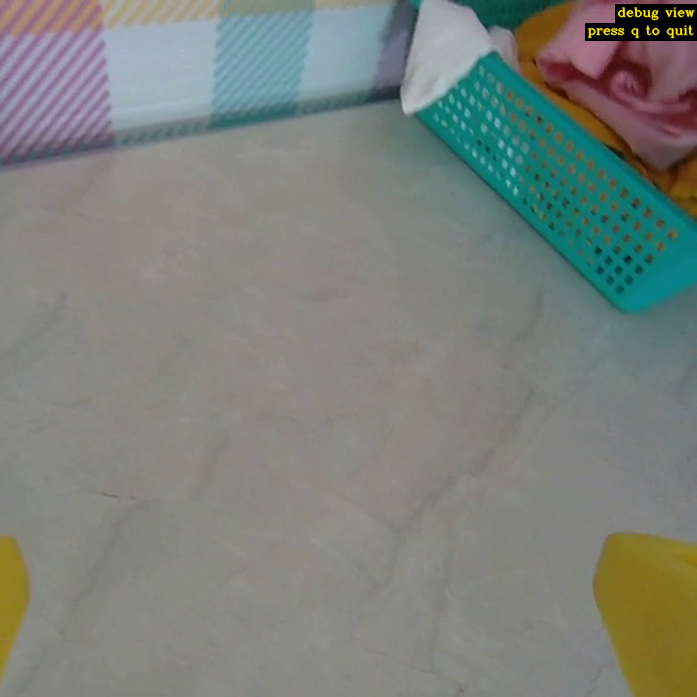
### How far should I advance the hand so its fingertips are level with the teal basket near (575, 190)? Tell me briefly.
The teal basket near (575, 190): 0.370 m.

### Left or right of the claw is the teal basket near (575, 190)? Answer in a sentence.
For the teal basket near (575, 190), it's right.

